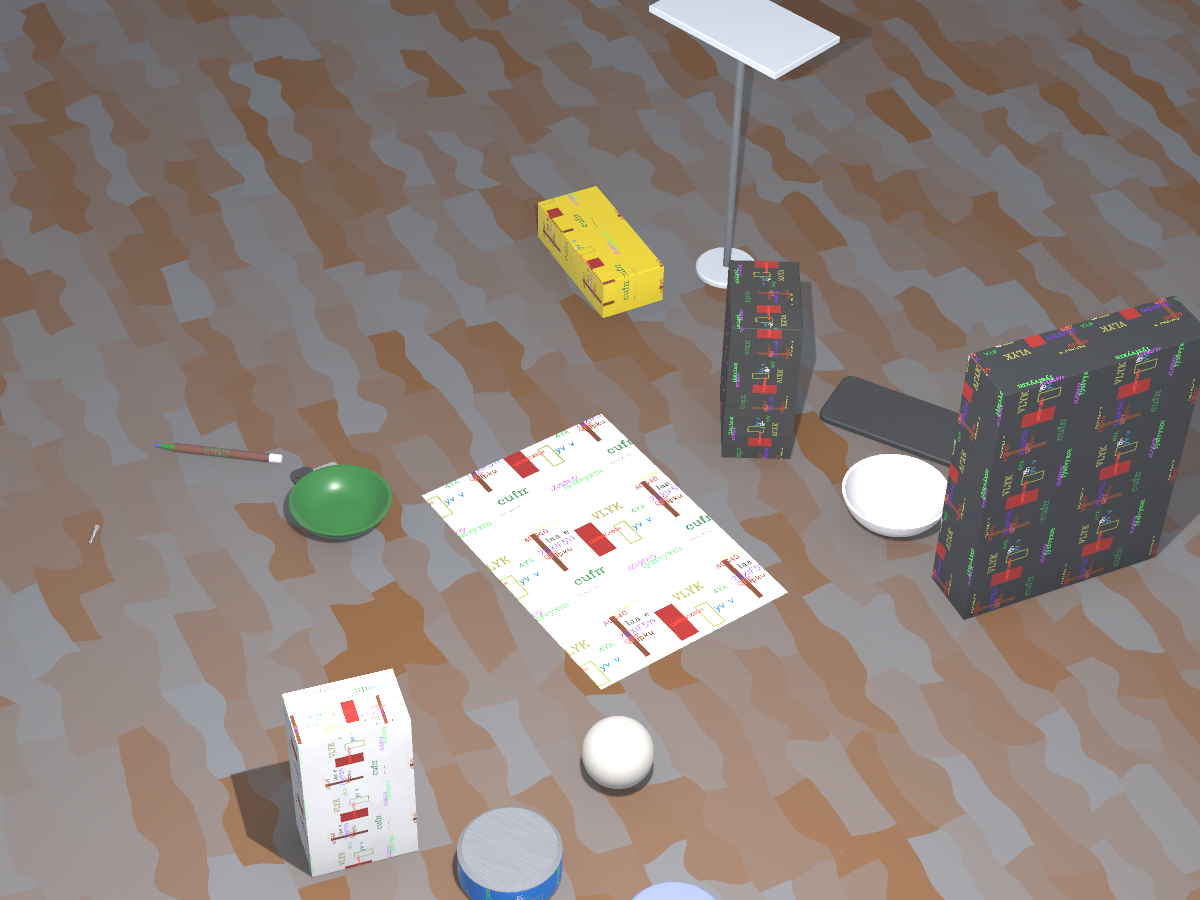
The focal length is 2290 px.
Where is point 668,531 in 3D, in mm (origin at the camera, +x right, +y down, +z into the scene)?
(64, 77, 2153)

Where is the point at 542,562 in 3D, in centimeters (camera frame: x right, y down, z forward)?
(-5.3, 10.4, 212.0)

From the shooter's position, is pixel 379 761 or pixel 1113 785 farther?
pixel 1113 785

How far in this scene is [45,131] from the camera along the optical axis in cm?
261.4

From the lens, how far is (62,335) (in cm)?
234.8

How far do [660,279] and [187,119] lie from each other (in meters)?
0.63

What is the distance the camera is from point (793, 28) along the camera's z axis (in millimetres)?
2228

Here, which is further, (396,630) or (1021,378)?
(396,630)

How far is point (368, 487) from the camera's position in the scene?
7.123ft

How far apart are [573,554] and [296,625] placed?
26.5 centimetres

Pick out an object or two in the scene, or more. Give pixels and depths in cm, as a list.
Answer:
- bowl (340, 501): 216.9 cm

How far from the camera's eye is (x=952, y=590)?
6.824ft

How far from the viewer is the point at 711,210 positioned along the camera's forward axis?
8.286 ft

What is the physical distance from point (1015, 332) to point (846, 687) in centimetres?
53.8

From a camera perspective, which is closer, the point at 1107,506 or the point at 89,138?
the point at 1107,506

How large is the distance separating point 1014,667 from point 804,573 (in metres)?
0.21

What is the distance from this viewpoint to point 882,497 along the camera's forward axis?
2187 millimetres

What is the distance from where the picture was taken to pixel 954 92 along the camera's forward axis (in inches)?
106.51
